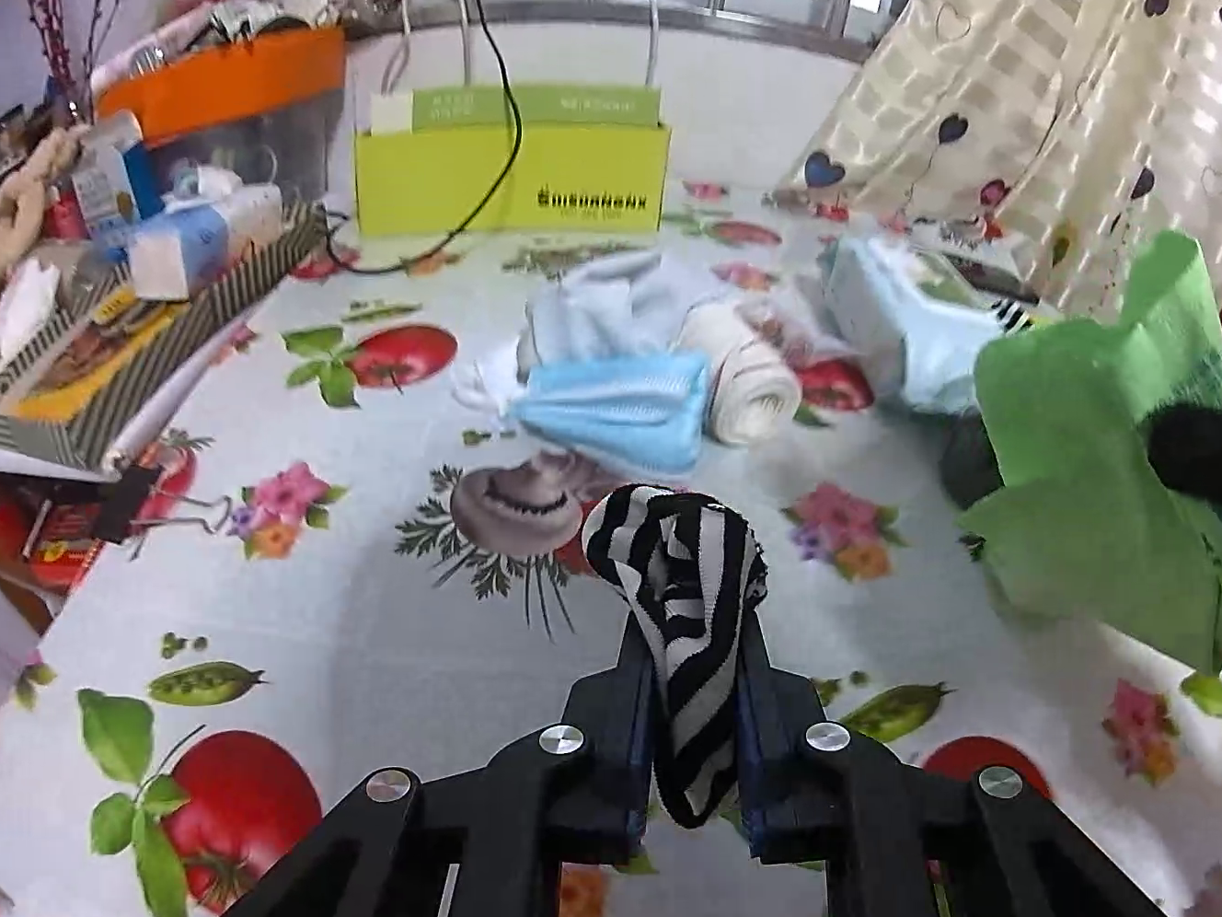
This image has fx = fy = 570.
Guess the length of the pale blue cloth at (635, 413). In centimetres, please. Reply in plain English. At its longest, the pale blue cloth at (635, 413) measures roughly 8.0 centimetres.
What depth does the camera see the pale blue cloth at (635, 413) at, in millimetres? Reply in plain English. The pale blue cloth at (635, 413) has a depth from the camera of 225 millimetres.
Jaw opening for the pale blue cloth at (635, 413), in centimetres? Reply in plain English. The pale blue cloth at (635, 413) is roughly 4.8 centimetres across.
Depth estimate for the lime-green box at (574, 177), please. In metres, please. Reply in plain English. The z-distance from the camera to the lime-green box at (574, 177) is 0.417 metres.
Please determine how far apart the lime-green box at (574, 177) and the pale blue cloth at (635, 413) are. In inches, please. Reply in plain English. As the crow flies, the lime-green box at (574, 177) to the pale blue cloth at (635, 413) is 12.1 inches.
